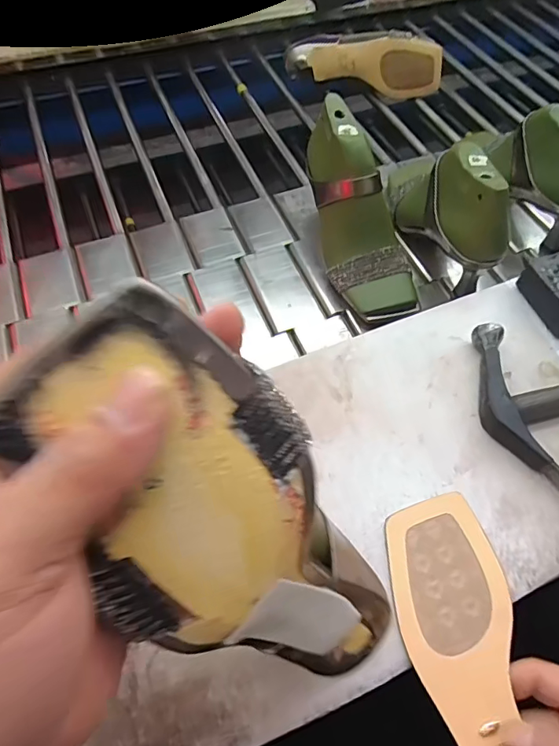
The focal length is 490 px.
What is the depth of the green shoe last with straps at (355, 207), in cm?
53.4
